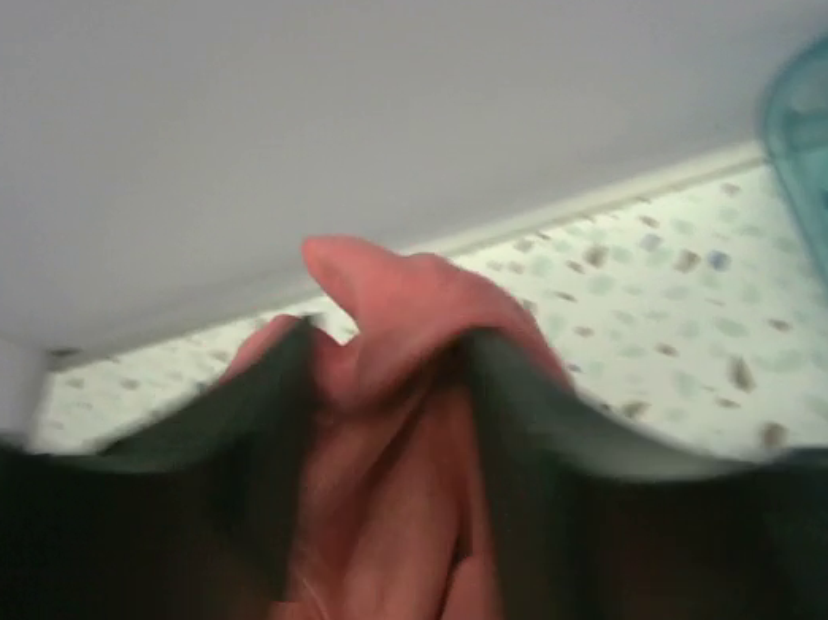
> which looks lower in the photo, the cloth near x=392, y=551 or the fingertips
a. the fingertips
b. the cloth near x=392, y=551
b.
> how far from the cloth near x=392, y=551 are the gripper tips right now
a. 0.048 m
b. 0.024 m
a.
